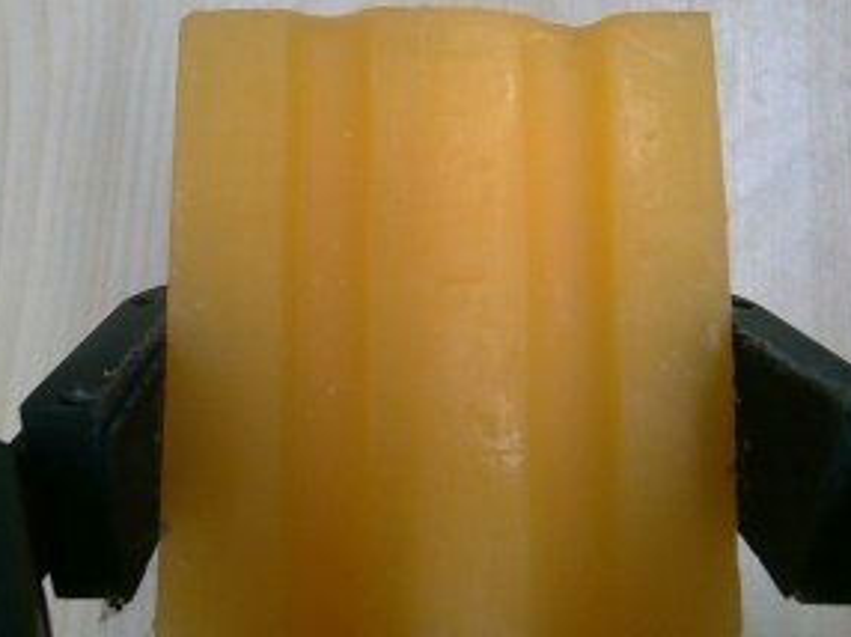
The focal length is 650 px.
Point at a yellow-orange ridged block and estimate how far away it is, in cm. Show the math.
Location: (450, 409)
Edges: (168, 322), (727, 322)
Apparent span = 727 − 168 = 559 px
Physical span ≈ 6.6 cm
Depth = focal length × physical span ÷ apparent span = 650 × 6.6 ÷ 559 = 7.7 cm
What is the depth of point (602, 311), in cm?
7.4
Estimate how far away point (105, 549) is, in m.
0.069
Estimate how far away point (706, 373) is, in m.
0.075
